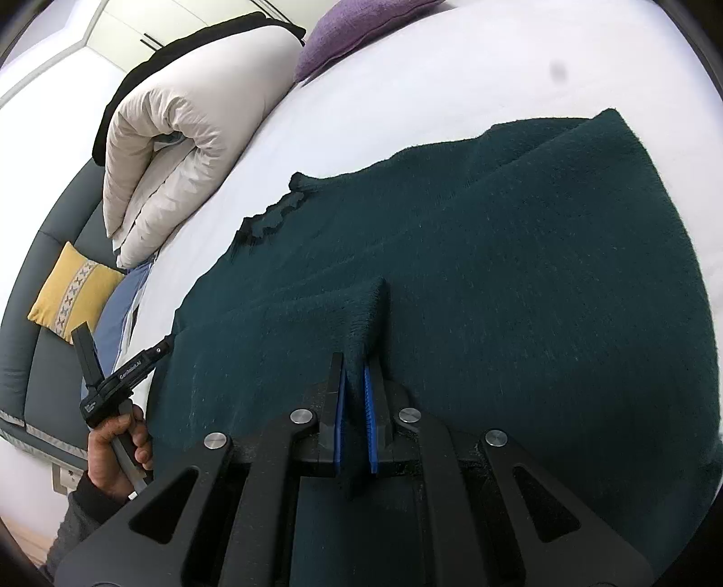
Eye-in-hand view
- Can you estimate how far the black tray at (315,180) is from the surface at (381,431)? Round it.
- Black tray not found.
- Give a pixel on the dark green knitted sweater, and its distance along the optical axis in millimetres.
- (519,270), 99 millimeters
